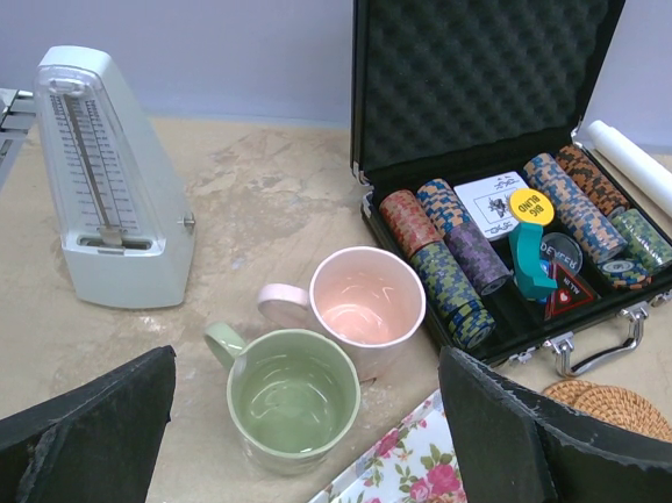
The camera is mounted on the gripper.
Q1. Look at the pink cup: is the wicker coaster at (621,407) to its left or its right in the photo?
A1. Right.

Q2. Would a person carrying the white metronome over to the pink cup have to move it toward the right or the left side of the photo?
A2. Right.

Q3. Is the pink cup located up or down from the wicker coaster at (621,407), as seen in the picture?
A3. Up.

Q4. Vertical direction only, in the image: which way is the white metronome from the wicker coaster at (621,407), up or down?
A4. Up.

